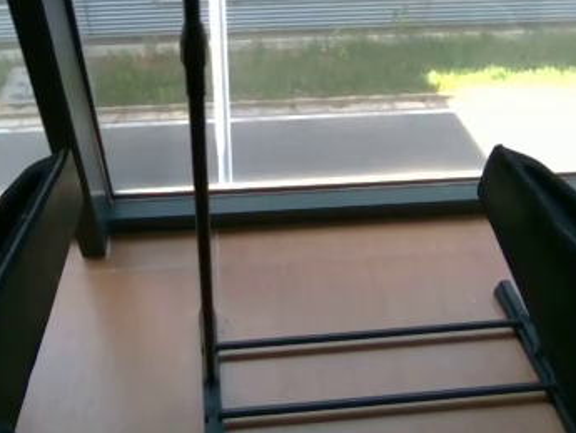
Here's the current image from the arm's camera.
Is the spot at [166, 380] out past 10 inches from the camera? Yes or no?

Yes.

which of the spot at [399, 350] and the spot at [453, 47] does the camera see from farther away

spot at [453, 47]

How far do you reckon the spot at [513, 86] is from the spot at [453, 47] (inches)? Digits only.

5.9

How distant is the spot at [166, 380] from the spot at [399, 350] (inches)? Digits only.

11.3

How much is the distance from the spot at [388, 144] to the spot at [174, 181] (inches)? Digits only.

14.2

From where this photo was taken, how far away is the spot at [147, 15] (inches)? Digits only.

28.3

